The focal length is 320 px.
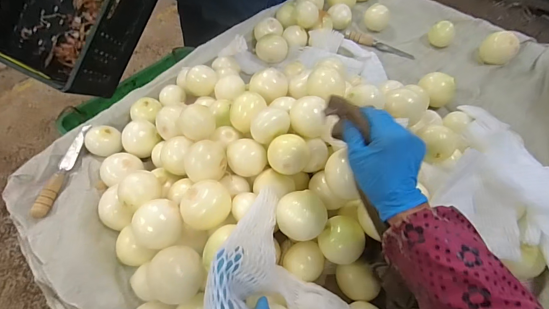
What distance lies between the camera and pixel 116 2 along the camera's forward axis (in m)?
0.910

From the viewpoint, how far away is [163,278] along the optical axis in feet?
1.505

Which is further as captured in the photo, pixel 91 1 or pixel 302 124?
pixel 91 1

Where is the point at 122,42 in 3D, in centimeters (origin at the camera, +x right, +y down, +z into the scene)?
(-50.1, -36.9, 104.7)

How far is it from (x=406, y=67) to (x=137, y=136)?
28.34 inches

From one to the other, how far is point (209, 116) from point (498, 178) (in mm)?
516

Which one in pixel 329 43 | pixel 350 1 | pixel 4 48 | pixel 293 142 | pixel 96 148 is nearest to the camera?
pixel 293 142

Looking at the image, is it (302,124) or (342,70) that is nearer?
(302,124)

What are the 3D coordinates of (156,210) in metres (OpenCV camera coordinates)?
(-0.182, 0.086, 0.490)

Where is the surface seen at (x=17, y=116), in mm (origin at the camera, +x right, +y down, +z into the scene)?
(-1500, -219, 1844)

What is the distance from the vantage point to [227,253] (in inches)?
15.10

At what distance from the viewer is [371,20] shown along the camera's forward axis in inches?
36.79

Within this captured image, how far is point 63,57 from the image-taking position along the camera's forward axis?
1.123 m

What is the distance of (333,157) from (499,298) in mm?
265

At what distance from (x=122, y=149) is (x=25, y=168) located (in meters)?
0.177

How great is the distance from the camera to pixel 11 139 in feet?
5.784

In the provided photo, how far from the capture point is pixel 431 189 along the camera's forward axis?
531mm

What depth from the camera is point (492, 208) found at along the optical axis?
1.745ft

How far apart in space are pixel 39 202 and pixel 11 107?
1772 mm

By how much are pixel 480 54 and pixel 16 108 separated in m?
2.325

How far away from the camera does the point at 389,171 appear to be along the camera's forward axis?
1.173 feet

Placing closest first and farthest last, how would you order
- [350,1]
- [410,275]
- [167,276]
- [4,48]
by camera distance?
[410,275] < [167,276] < [350,1] < [4,48]

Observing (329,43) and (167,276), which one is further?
(329,43)
